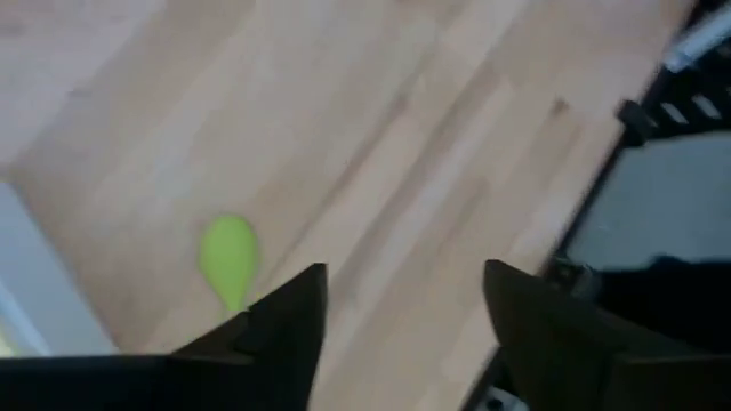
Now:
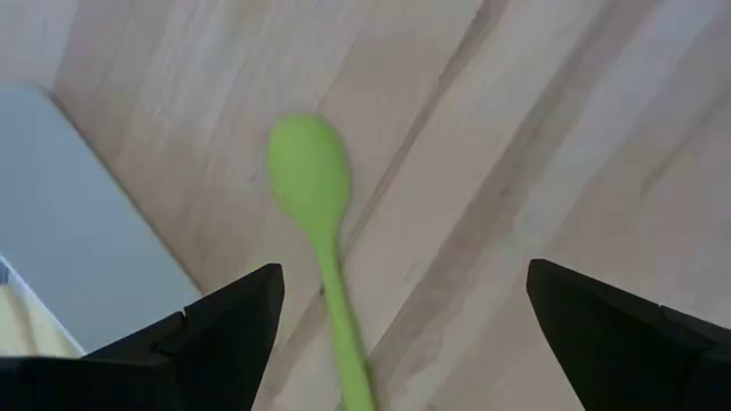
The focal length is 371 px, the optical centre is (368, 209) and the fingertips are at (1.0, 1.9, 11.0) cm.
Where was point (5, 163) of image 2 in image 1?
out of view
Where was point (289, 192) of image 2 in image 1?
[213, 267]
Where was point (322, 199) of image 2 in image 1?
[239, 272]
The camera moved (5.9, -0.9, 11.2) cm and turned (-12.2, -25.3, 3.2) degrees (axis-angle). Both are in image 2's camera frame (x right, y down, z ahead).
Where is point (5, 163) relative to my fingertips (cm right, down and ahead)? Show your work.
Same point in image 1: out of view, so can't triangulate
Depth by eye: about 15.9 cm
Right of the camera: about -15.8 cm
Down from the camera: about -2.0 cm
From the fingertips = (right, down, depth) - fingertips = (-15.8, -2.0, 15.9) - (1.0, 1.9, 11.0) = (-16.8, -3.9, 4.9) cm
Is that point where the fingertips would close? no
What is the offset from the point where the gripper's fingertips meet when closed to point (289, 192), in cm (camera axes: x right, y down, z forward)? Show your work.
Same point in image 1: (213, 267)
Lens distortion: small
Without the rotation = (213, 267) rotated by (12.2, 25.3, -3.2) degrees = (387, 188)
Parallax in x = 387 - 289 = 98 px
Pixels from centre = 387 - 368 = 19 px
Depth = (focal length * move right - pixels from centre * move ahead) / parallax = (371 * 5.9 - 19 * 11.2) / 98 = (2188.9 - 212.8) / 98 = 1976.1 / 98 = 20.2 cm
Right of the camera = (x - centre x) * depth / focal length = (289 - 368) * 20.2 / 371 = -4.3 cm
Down from the camera = (y - centre y) * depth / focal length = (192 - 209) * 20.2 / 371 = -0.9 cm
From the fingertips = (right, down, depth) - fingertips = (-4.3, -0.9, 20.2) - (1.0, 1.9, 11.0) = (-5.3, -2.8, 9.2) cm
Is that point where the fingertips would close? no
